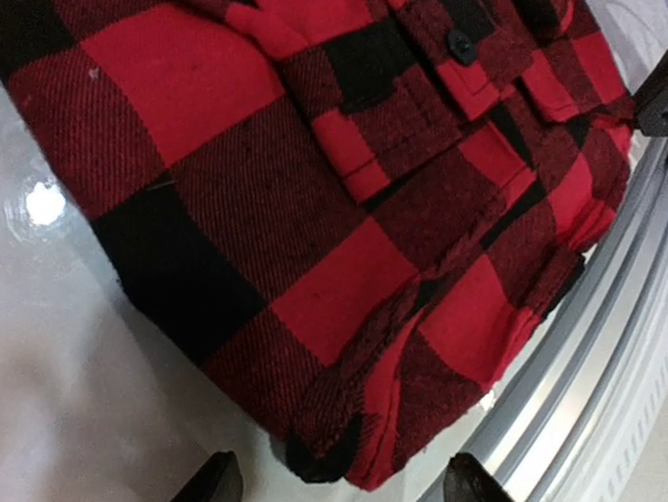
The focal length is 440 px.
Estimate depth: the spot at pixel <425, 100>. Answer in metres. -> 0.115 metres
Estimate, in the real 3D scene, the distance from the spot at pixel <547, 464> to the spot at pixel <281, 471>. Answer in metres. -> 0.121 metres
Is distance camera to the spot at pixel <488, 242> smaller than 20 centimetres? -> yes
